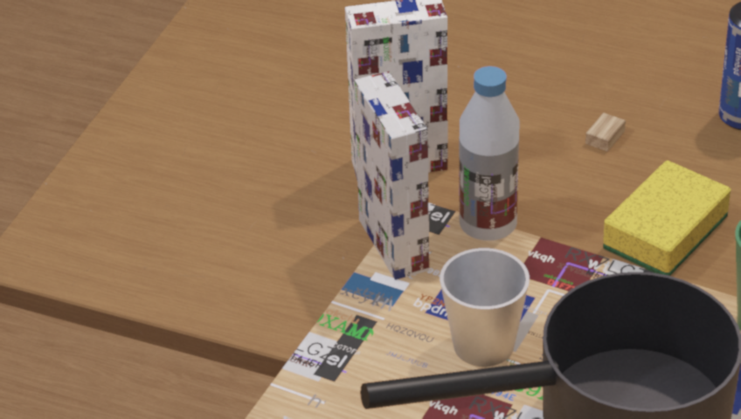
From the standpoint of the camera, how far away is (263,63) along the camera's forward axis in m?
2.242

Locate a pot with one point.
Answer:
(610, 356)

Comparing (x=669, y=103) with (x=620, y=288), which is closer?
(x=620, y=288)

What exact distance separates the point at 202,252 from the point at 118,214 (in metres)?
0.106

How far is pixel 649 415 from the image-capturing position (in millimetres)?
1711

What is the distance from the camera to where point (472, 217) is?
2002 mm

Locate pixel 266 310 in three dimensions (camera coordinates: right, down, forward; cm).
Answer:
(-9.7, 9.5, 195.0)

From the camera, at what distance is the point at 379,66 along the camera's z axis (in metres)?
1.997

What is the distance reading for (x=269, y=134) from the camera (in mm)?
2149

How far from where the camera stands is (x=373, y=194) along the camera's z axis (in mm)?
1966

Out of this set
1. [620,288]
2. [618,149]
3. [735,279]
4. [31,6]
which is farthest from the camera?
[31,6]

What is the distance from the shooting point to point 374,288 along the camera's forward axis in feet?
6.456

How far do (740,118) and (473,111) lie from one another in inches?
13.32

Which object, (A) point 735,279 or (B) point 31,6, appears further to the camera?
(B) point 31,6

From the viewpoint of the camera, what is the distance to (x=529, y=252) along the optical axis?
2.000 metres

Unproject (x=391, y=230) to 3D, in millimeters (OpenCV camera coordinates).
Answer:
(20, 19, 1938)

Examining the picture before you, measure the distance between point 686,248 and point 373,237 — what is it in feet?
0.984

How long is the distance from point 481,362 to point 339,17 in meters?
0.565

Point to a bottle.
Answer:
(488, 159)
